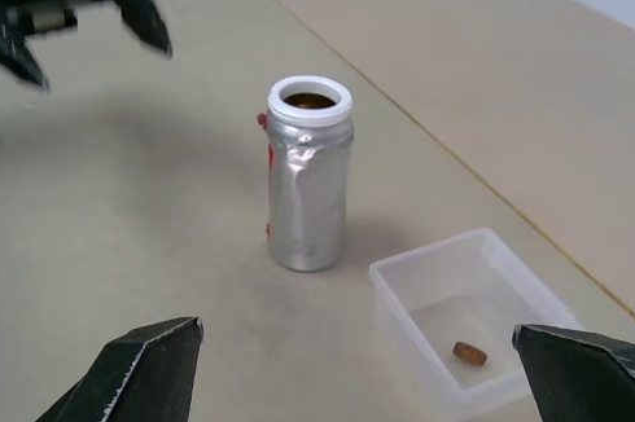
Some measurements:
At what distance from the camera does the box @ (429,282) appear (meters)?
I'd estimate 0.295 meters.

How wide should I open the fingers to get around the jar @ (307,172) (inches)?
Maybe 1.8 inches.

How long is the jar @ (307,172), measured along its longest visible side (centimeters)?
11.2 centimeters.

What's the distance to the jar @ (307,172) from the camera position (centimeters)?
27.8 centimeters, roughly.

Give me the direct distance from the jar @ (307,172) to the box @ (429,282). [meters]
Around 0.093 meters, point to point.

